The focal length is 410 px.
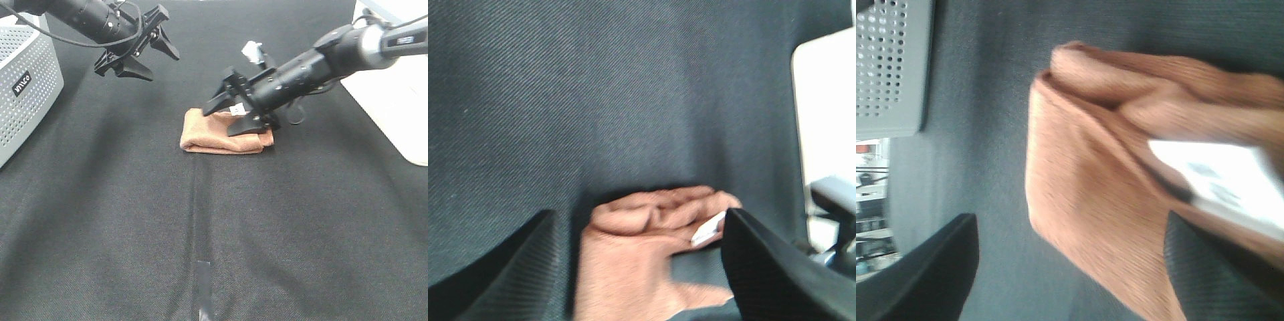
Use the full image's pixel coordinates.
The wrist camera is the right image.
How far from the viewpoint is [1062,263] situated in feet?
0.710

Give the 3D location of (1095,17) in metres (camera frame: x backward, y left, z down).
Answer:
(-0.181, -0.011, -0.063)

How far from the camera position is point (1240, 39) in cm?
13.4

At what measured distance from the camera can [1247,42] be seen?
0.435 ft

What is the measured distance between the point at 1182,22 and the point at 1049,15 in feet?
0.254

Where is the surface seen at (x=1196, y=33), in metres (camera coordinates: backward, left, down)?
(-0.146, -0.044, -0.045)

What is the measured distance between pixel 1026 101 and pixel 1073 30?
51 millimetres

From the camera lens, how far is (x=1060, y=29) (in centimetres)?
19.9

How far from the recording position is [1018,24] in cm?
22.4

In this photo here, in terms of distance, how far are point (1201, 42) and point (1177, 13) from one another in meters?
0.015

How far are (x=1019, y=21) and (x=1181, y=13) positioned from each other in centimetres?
10.3

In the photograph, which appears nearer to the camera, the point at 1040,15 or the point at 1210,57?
the point at 1210,57

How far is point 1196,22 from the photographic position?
5.71 inches

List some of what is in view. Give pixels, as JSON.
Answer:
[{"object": "towel", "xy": [1090, 200]}]

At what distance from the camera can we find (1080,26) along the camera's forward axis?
0.621 feet

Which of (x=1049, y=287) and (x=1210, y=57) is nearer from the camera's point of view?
(x=1210, y=57)

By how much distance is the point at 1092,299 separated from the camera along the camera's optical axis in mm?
200
